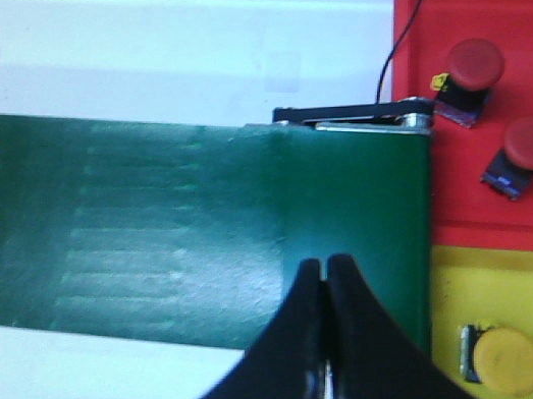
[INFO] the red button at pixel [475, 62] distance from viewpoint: 342 mm.
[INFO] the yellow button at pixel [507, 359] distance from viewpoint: 282 mm.
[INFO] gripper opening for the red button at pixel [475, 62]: 37 mm.
